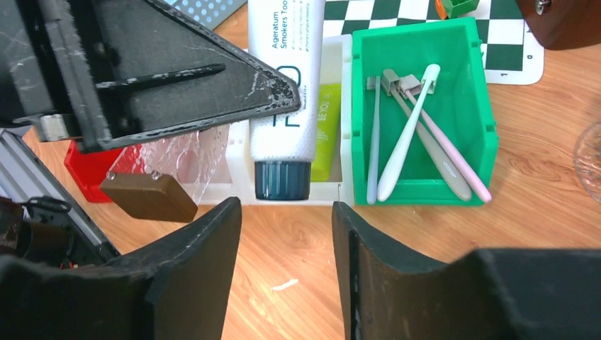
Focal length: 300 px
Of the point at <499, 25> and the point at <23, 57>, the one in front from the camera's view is the point at <23, 57>.
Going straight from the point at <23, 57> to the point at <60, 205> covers 443 mm.
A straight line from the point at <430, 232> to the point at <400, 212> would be 36 mm long.
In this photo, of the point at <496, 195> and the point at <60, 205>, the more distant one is the point at <60, 205>.
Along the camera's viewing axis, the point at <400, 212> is 329 mm out.
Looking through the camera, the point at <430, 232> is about 314 mm away.
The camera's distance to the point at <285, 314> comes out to 325 mm.
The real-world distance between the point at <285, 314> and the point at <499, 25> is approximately 426 mm.
